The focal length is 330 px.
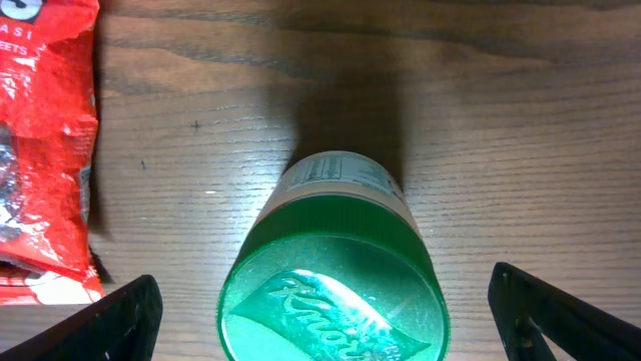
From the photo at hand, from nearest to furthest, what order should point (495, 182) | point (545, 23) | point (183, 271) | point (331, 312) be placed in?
point (331, 312) → point (545, 23) → point (495, 182) → point (183, 271)

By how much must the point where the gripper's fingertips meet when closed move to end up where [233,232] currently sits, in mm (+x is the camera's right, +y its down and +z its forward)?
(-46, -6, 84)

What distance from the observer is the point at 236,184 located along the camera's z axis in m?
0.170

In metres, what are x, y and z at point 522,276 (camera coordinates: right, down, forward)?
(0.051, 0.024, 0.081)

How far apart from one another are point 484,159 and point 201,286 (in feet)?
0.557

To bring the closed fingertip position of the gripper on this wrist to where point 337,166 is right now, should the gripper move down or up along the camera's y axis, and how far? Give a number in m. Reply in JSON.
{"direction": "up", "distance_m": 0.040}

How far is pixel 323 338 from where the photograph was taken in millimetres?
91

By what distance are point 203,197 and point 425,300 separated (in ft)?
0.419

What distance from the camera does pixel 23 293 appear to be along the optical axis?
18.6 cm

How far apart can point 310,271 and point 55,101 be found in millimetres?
138

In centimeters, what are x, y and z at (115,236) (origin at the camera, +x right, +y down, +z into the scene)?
(-11.7, 3.3, 18.7)

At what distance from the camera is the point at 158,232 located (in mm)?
183

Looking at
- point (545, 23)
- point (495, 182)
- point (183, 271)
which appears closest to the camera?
point (545, 23)

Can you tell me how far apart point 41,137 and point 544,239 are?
0.247m

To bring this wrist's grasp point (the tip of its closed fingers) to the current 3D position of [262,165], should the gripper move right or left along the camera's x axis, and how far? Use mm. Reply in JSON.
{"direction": "left", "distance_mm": 28}

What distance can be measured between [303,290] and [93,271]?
0.163 m

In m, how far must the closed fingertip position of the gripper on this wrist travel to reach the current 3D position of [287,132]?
0.087

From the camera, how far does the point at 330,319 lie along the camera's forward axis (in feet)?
0.294

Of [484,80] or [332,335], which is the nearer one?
[332,335]

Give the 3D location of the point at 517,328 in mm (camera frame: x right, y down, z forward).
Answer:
(51, 38, 82)

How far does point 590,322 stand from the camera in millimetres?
62

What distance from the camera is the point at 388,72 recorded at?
14.6 cm

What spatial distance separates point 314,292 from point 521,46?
0.439 feet

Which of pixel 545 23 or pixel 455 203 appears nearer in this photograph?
pixel 545 23

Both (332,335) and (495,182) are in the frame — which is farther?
(495,182)

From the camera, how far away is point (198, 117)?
0.160 meters

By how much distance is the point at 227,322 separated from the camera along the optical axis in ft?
0.300
